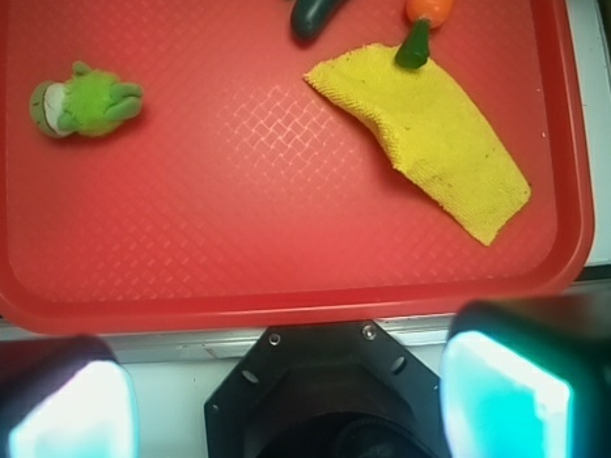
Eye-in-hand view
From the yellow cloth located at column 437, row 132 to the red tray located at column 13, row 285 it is 29 cm.
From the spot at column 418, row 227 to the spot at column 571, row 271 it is 10 cm.
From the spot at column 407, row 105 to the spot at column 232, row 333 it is 18 cm.
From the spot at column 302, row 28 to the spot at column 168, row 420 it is 27 cm.
